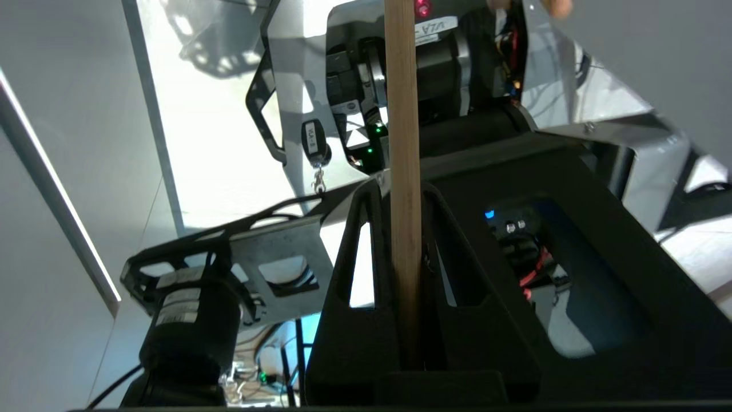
Question: how far past pixel column 18, row 118 is pixel column 70, row 69, depth-wise
Measure in mm. A rough figure will do. Reply in plain English.
Answer: In this image, pixel column 70, row 69 is behind pixel column 18, row 118 by roughly 86 mm.

Question: How far does pixel column 343, row 173 lie from the point of view of this shot (mm)? A rough figure will do. Reply in plain English.
Answer: Along the camera's viewing axis, pixel column 343, row 173 is 718 mm out.

Question: What's the depth to pixel column 285, row 65 (mm)? A rough figure will do. Reply in plain English.
Answer: In this image, the depth of pixel column 285, row 65 is roughly 551 mm.

Question: Which one is deeper in the image, pixel column 585, row 206 or pixel column 444, row 171? Reply in plain English.
Answer: Comparing pixel column 585, row 206 and pixel column 444, row 171, the more distant object is pixel column 444, row 171.

Question: Less than 800 mm between the lens and pixel column 171, row 320?
Answer: yes

Question: How far is it from pixel column 343, row 173 over to pixel column 18, row 118 (mm)? A rough figure will do. Reply in plain English.
Answer: The 3D distance between pixel column 343, row 173 and pixel column 18, row 118 comes to 463 mm.

Question: I need the actual distance from pixel column 285, row 65 to pixel column 70, row 69, not the on-screen one. Measure in mm. A rough figure will do. Reply in plain English.
Answer: The 3D distance between pixel column 285, row 65 and pixel column 70, row 69 comes to 263 mm.

